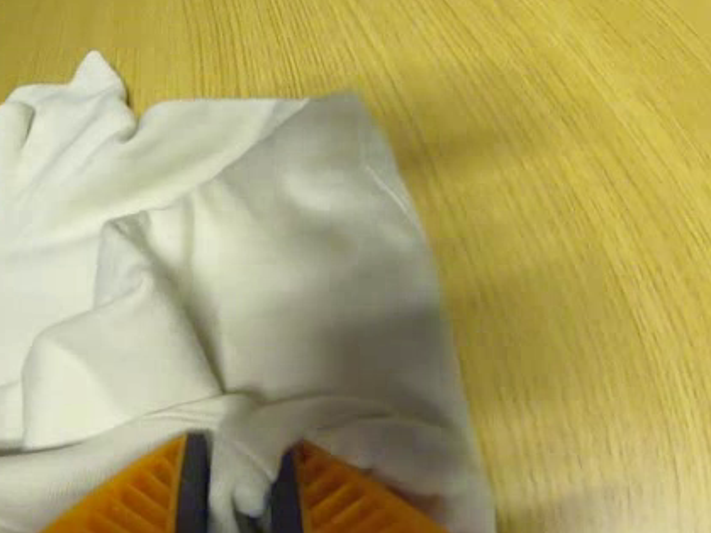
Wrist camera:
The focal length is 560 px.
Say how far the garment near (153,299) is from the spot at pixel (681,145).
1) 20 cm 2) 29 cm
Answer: 1
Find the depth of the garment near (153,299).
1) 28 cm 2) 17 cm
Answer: 2
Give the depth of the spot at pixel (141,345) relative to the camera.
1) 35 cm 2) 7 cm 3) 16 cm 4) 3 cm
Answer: 3
